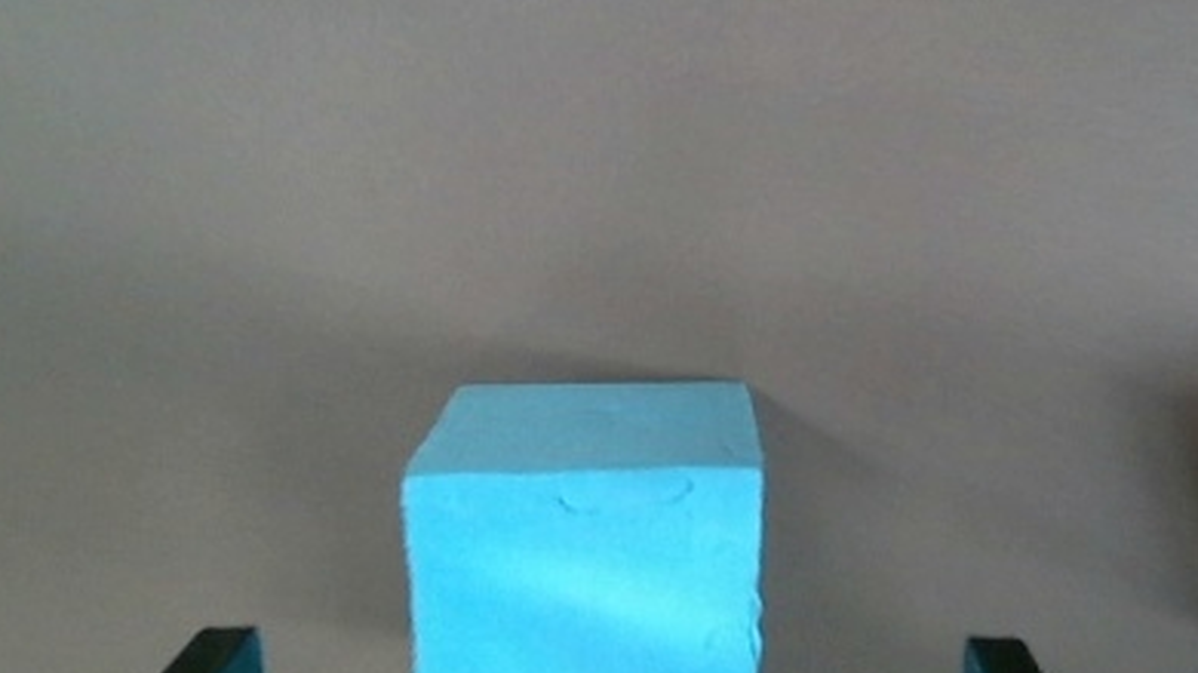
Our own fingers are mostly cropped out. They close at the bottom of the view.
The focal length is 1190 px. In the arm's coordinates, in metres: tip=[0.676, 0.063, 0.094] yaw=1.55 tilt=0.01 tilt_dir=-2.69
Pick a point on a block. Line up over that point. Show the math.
Block: at (588, 594)
Spot straight below the gripper: (636, 564)
Error right in the picture ~ -0.008 m
Error up in the picture ~ -0.005 m
Picture right, in the arm's axes = (cos(yaw), sin(yaw)) = (cos(1.55), sin(1.55)) = (0.021, 1.000)
Picture up, in the arm's axes = (-sin(yaw), cos(yaw)) = (-1.000, 0.021)
Move = error right * picture right + error up * picture up = -0.008 * (0.021, 1.000) + (-0.005) * (-1.000, 0.021) = (0.005, -0.008) m
Goal = tip + move = (0.676, 0.063) + (0.005, -0.008) = (0.681, 0.055) m
Length of the move = sqrt(0.005**2 + (-0.008)**2) = 0.009 m
Lined up to begin with (within 0.02 m)? 0.009 < 0.02, so yes
